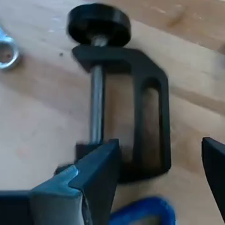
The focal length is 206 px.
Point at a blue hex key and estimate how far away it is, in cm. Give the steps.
Location: (139, 209)
Edges: (118, 210), (173, 210)
Size in the image = 173 - 118 = 55 px
True size ≈ 3.4 cm
Depth = focal length * true size / size in the image = 206 * 3.4 / 55 = 12.7 cm
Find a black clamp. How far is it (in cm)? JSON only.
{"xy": [154, 66], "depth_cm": 11.7}
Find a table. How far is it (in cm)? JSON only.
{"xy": [11, 123], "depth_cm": 14.2}
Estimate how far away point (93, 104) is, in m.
0.122
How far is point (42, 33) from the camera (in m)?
0.158
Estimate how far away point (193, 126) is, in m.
0.139
